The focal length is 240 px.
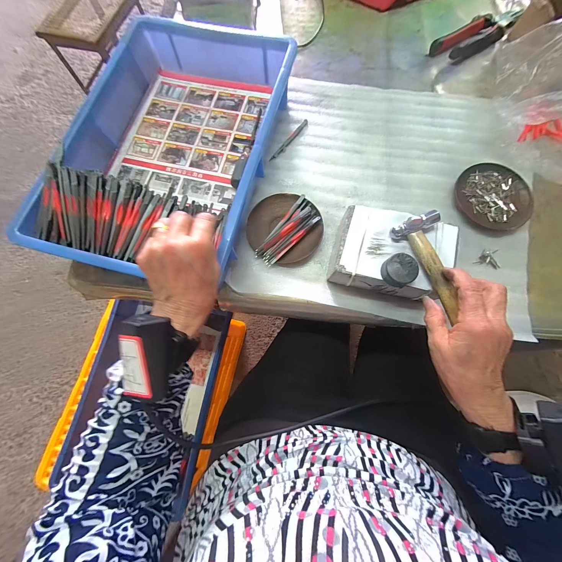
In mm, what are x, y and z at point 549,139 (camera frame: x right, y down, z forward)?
(463, -244, 418)

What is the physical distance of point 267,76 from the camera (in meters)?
0.44

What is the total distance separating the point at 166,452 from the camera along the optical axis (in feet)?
0.85

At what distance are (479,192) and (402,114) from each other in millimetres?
190

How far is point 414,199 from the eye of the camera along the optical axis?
1.294 feet

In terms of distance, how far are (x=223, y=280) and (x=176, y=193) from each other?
0.18 meters

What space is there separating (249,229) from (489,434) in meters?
0.37

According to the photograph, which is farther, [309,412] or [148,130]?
[148,130]

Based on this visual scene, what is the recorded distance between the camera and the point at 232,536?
176 millimetres

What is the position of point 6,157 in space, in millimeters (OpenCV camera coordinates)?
(-1262, -569, 1113)

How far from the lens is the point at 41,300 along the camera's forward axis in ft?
3.05

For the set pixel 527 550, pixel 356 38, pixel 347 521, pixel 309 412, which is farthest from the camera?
pixel 356 38

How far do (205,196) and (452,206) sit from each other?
1.312 feet

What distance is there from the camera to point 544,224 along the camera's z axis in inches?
15.13

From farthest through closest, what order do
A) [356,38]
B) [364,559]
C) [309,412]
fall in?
[356,38] > [309,412] > [364,559]

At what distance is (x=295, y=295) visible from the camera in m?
0.34

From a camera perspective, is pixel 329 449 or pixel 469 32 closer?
pixel 329 449

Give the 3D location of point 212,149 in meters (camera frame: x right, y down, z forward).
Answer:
(-0.121, -0.232, 0.425)

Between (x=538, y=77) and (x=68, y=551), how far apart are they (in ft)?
2.52

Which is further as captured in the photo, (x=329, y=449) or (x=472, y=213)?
(x=472, y=213)

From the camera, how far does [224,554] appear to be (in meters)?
0.17

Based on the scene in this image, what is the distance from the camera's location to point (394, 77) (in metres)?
0.47

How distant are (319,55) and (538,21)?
38.6 cm
